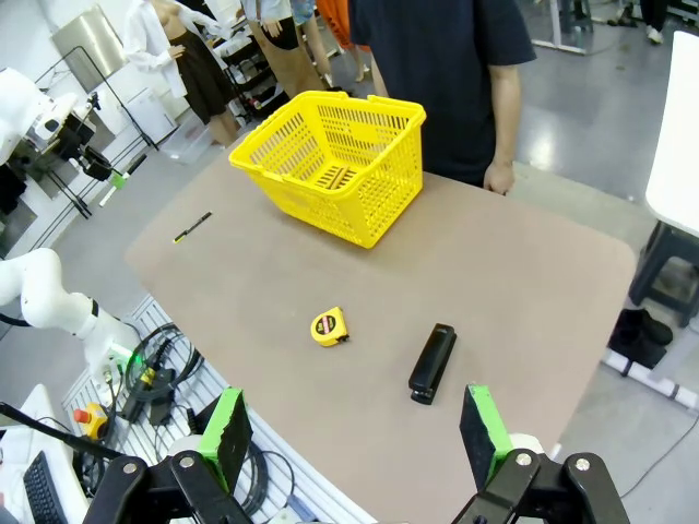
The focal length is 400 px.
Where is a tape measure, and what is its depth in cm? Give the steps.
Pixel: (329, 328)
Edge pixels: (312, 337), (345, 321)
Apparent size = √((345 − 312)² + (337 − 321)²) = 37 px
True size ≈ 6.1 cm
Distance from the camera = focal length × true size ÷ apparent size = 400 × 6.1 ÷ 37 = 65.9 cm
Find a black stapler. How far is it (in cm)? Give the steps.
Pixel: (428, 371)
Edge pixels: (417, 400), (445, 326)
Apparent size = √((445 − 417)² + (400 − 326)²) = 79 px
True size ≈ 11.7 cm
Distance from the camera = focal length × true size ÷ apparent size = 400 × 11.7 ÷ 79 = 59.2 cm
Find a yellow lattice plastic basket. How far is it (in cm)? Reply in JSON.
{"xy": [335, 158], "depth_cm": 94.4}
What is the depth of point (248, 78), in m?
2.893
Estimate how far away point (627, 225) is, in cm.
161.3
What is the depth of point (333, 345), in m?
0.663
